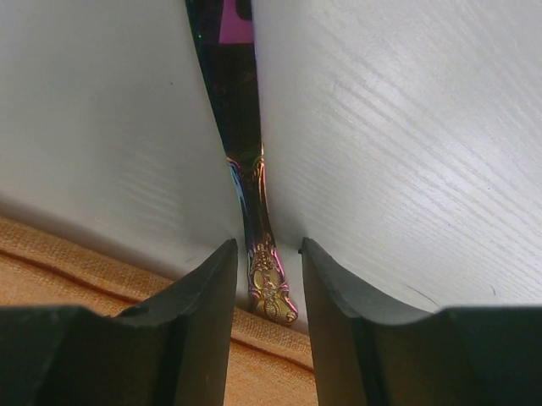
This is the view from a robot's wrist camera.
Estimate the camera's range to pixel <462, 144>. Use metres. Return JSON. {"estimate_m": 0.134}
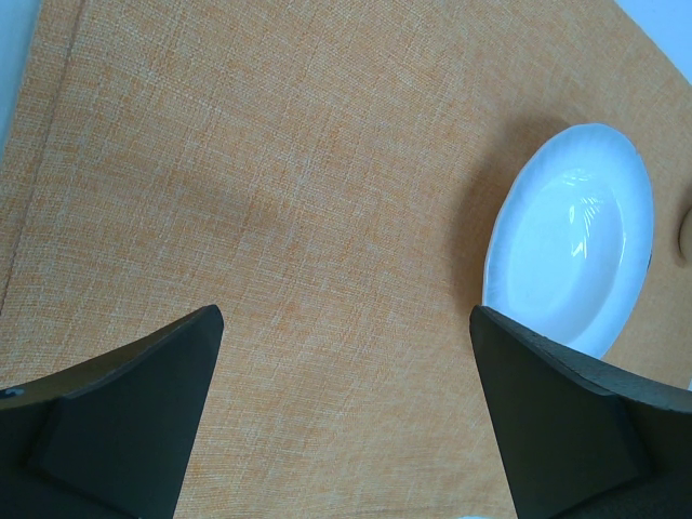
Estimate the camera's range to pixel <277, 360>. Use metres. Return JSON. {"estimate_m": 0.248}
